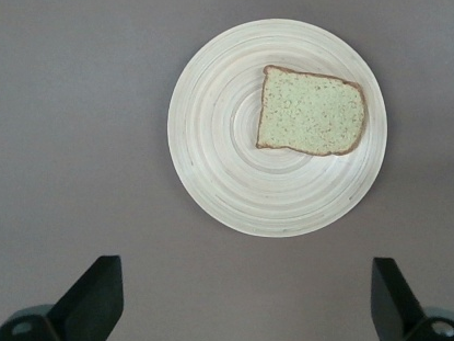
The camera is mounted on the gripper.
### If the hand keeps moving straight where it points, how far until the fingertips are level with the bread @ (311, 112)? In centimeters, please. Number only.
42.4

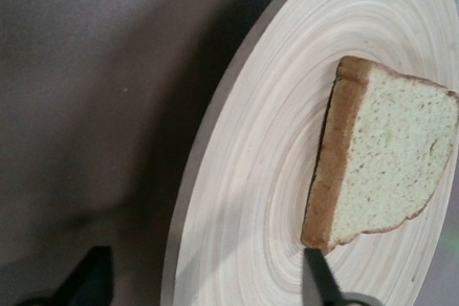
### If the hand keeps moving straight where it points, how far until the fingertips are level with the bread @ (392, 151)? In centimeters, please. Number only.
10.7

